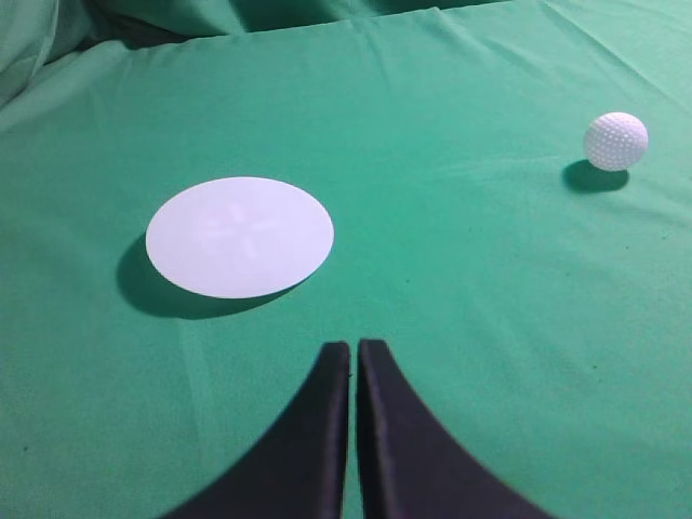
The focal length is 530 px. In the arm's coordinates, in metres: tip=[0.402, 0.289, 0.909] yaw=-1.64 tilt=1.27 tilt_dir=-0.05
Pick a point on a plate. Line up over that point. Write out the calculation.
Plate: pixel (239, 237)
Where the gripper would land: below the picture
Gap right in the picture ≈ -0.081 m
Gap up in the picture ≈ 0.196 m
Picture right, in the arm's axes = (cos(yaw), sin(yaw)) = (cos(-1.64), sin(-1.64)) = (-0.069, -0.998)
Picture up, in the arm's axes = (-sin(yaw), cos(yaw)) = (0.998, -0.069)
Move = gap right × picture right + gap up × picture up = -0.081 × (-0.069, -0.998) + 0.196 × (0.998, -0.069) = (0.201, 0.067) m
Target = tip + move = (0.402, 0.289) + (0.201, 0.067) = (0.603, 0.356) m
Length of the move = √(0.201² + 0.067²) = 0.212 m
Already lined up (within 0.02 m)? 0.212 ≥ 0.02, so no
